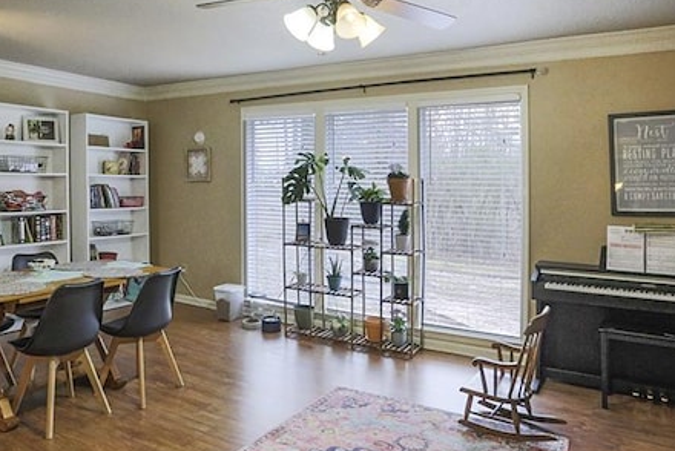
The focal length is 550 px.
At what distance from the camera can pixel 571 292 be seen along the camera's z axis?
3.90 metres

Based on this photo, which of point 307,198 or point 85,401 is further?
point 307,198

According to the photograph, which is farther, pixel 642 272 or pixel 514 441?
pixel 642 272

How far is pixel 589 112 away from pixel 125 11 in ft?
11.1

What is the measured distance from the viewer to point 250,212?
587 cm

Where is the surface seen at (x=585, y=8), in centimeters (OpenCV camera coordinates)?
(153, -136, 355)

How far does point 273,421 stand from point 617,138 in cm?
313

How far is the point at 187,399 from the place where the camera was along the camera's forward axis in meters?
3.58

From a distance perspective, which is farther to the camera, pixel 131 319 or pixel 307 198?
pixel 307 198

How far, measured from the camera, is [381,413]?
3458 mm

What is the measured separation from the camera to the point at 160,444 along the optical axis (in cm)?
296

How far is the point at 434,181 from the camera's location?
486 centimetres

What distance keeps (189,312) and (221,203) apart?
1.24 m

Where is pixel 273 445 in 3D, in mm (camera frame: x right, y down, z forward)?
(-349, 1181, 2994)

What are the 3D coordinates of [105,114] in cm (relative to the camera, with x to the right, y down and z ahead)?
(-262, -125, 600)

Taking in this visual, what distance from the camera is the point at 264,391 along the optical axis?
377 centimetres

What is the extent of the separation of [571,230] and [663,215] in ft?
1.96

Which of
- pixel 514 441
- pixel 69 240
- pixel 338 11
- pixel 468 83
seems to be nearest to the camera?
pixel 338 11

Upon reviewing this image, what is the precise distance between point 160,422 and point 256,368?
1.08 meters

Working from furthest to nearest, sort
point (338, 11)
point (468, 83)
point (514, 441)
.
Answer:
point (468, 83), point (514, 441), point (338, 11)

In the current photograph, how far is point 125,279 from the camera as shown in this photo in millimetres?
3666

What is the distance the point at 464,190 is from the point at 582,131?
3.24 feet

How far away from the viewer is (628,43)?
412 cm
